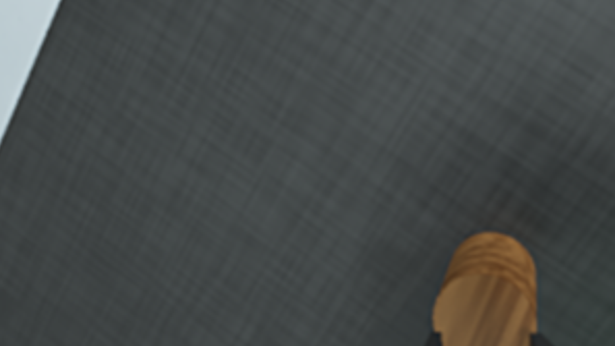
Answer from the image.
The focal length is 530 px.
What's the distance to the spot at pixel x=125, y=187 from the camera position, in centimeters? Somewhere near 22.4 cm.
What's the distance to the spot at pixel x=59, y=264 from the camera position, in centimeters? Somewhere near 24.6 cm.
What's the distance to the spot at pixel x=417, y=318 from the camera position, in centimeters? Somewhere near 18.8 cm.
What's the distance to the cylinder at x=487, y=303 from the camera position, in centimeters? Somewhere near 14.4 cm.
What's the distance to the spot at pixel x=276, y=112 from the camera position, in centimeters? Somewhere near 19.1 cm.
